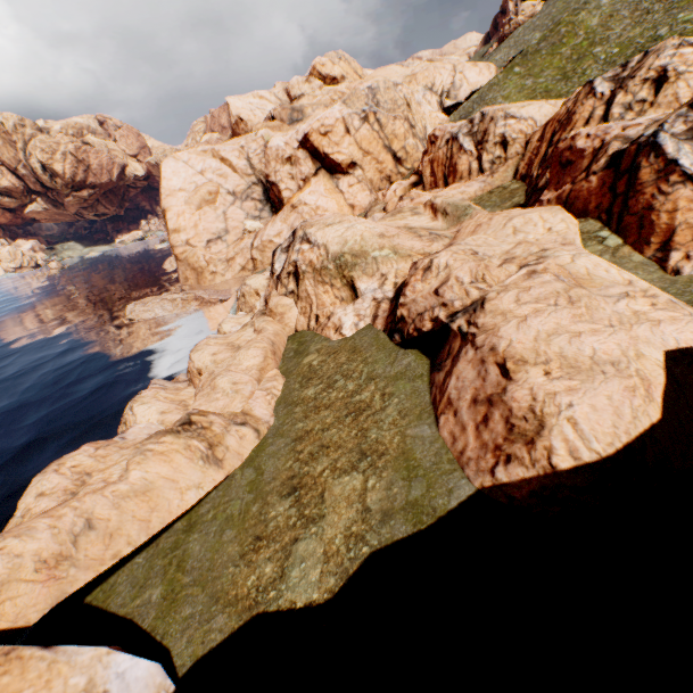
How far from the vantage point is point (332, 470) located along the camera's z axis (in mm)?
14352

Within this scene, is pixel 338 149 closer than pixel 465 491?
No

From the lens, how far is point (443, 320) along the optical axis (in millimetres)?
16024

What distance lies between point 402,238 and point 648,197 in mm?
14010

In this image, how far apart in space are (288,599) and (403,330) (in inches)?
497

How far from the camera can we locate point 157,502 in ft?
46.2

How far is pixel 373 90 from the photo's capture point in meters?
57.3

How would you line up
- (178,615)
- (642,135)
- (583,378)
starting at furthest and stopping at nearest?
1. (642,135)
2. (178,615)
3. (583,378)

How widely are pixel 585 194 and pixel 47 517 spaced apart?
28365 millimetres

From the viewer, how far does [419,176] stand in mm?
50031

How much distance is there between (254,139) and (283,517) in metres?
66.4

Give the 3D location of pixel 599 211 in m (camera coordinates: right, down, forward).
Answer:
(13.38, -7.18, 19.22)

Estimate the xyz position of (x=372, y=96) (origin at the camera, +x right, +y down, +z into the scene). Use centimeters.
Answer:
(415, -3989, 5744)

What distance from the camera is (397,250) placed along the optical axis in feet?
81.9

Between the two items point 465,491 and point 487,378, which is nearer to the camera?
point 465,491

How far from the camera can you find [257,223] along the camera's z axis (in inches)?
2488

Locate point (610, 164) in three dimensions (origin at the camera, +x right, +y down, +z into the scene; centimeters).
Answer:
(1401, -967, 1922)

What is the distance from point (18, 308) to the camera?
222 ft

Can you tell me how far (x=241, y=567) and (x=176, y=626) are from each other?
2359mm

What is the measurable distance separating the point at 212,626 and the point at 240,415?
9.16m

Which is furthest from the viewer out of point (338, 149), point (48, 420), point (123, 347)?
point (338, 149)

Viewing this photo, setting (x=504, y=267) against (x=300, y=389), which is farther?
(x=300, y=389)

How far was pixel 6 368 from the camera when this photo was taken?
4015cm
